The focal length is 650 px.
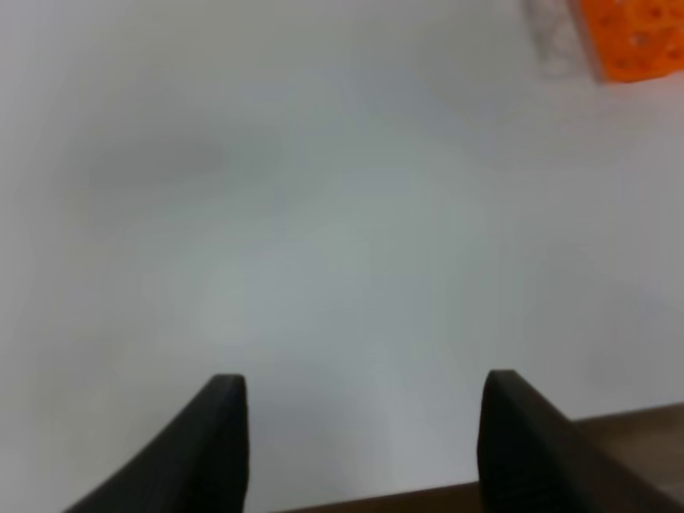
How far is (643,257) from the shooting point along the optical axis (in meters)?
0.373

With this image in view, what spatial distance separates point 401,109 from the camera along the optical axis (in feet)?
1.348

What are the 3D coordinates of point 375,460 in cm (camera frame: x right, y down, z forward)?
(1.4, 10.1, 33.0)

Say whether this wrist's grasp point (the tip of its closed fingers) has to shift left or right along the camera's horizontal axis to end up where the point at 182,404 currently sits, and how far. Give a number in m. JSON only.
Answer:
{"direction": "left", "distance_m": 0.090}

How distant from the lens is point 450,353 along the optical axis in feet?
1.149

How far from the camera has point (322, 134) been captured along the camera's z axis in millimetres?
404

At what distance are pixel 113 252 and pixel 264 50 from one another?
6.48 inches

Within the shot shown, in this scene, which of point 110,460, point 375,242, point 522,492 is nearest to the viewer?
point 522,492

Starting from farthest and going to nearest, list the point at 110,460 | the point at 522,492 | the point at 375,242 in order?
the point at 375,242, the point at 110,460, the point at 522,492

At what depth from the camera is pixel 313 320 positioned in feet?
1.172

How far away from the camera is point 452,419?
13.26 inches

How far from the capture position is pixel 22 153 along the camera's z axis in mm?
397

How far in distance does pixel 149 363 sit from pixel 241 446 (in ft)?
0.815

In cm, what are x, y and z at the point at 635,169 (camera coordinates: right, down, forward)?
(17.3, -5.5, 39.4)

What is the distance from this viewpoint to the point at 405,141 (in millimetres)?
402

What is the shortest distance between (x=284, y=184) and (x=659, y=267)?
0.221 metres

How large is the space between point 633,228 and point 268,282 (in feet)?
0.699

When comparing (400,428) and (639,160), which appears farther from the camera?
(639,160)

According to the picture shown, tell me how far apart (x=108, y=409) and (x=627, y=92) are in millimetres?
361

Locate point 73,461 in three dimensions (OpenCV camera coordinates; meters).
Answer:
(-0.138, 0.101, 0.329)

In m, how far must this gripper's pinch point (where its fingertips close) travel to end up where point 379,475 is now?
0.217

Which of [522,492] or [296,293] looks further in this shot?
[296,293]

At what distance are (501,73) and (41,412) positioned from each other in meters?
0.336

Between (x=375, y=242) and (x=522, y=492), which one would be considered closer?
(x=522, y=492)

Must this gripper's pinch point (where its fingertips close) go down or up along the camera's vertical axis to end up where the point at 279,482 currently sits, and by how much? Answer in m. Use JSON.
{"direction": "down", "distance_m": 0.080}

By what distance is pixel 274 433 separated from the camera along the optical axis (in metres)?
0.335

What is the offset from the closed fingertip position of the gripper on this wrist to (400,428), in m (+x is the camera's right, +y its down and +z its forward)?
(0.023, 0.056, 0.212)
